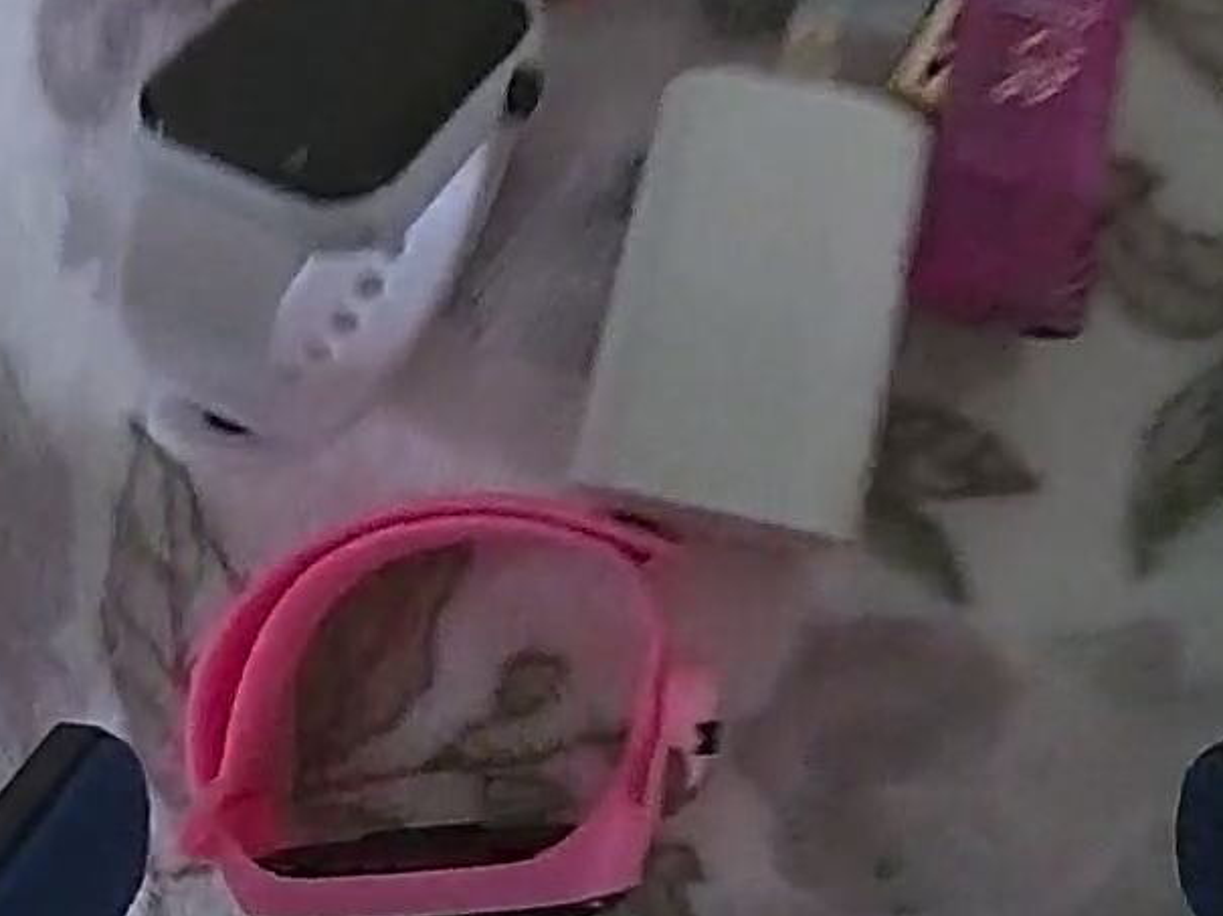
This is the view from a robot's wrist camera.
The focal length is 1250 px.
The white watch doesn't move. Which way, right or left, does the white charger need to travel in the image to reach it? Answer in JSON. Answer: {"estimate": "left"}
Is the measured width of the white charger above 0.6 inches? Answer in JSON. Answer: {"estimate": true}
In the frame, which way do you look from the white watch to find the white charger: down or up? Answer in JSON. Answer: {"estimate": "down"}
